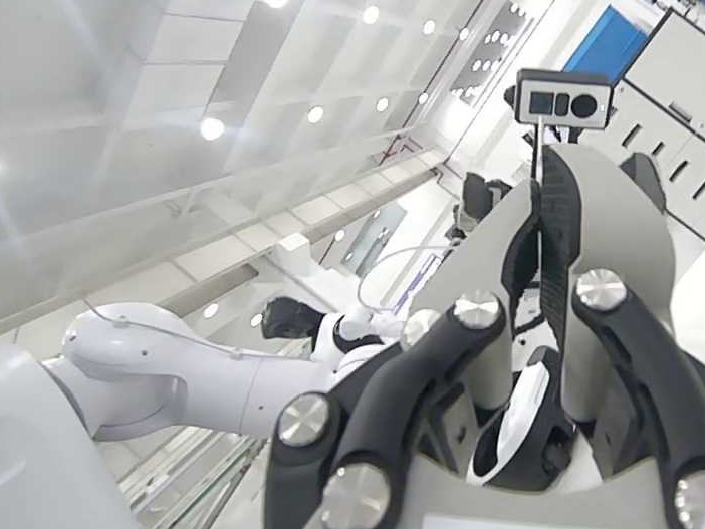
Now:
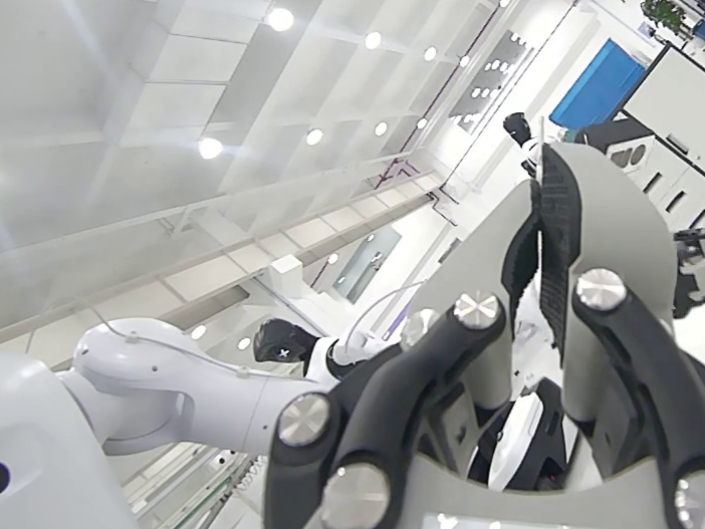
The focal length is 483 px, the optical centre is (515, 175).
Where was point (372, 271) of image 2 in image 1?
[379, 246]
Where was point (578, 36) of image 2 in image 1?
[579, 5]
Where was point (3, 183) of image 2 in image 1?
[7, 170]
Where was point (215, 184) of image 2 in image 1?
[219, 164]
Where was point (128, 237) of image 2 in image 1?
[134, 221]
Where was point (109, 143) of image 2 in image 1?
[111, 126]
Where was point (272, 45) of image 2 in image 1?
[269, 22]
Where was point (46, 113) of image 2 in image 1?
[45, 100]
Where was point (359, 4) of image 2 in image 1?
out of view
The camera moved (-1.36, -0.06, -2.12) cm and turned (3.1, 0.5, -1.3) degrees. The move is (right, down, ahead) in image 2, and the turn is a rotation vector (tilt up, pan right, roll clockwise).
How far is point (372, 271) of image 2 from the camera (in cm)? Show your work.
Same point in image 1: (379, 246)
Lens distortion: small
Without the rotation = (379, 246) rotated by (-3.1, -0.5, 1.3) degrees = (371, 270)
Disparity in x = 371 − 372 = -1 px, too small to triangulate
Depth by eye ≈ 602.0 cm
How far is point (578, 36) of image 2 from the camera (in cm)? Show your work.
Same point in image 1: (579, 5)
Lens distortion: small
Without the rotation = (579, 5) rotated by (-3.1, -0.5, 1.3) degrees = (577, 35)
Disparity in x = 577 − 578 = -1 px, too small to triangulate
Depth by eye ≈ 588.9 cm
